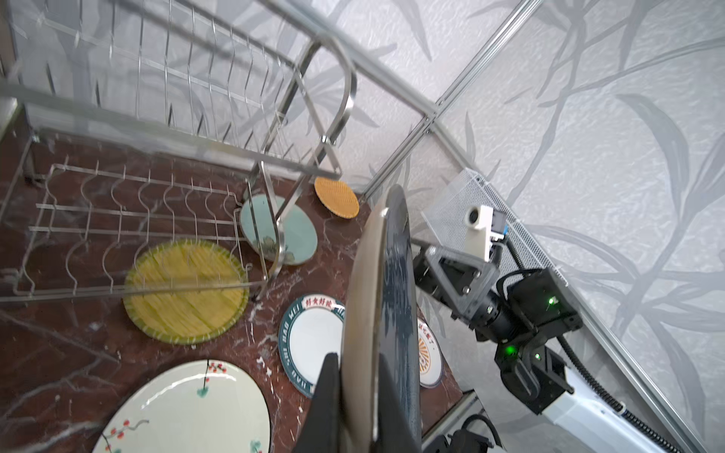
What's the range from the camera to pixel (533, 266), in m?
Roughly 0.638 m
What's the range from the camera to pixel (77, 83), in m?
Roughly 0.457 m
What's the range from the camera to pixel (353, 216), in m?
Roughly 0.855 m
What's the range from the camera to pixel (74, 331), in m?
Roughly 0.333 m
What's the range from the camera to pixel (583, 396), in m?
Roughly 0.319 m
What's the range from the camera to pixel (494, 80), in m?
Roughly 0.757 m
